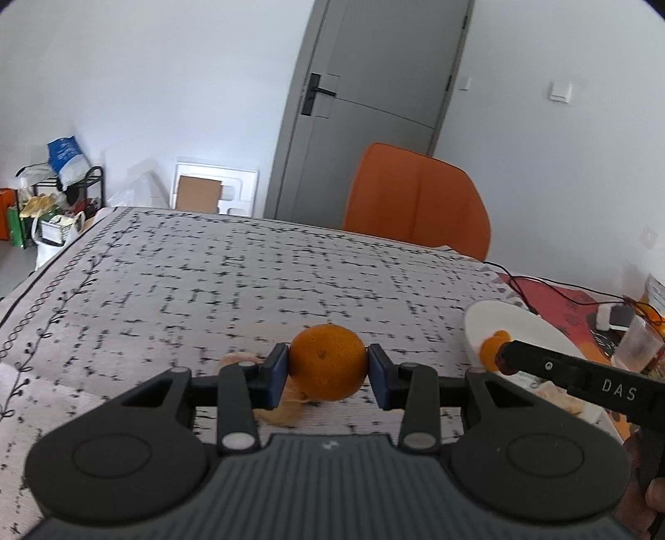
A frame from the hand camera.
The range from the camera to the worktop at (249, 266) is 351mm.
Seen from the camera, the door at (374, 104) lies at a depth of 1453mm.
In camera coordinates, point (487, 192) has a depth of 1202mm.
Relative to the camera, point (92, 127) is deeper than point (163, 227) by 810mm.
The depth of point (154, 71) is 1140mm.
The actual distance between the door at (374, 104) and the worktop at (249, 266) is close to 1467mm.
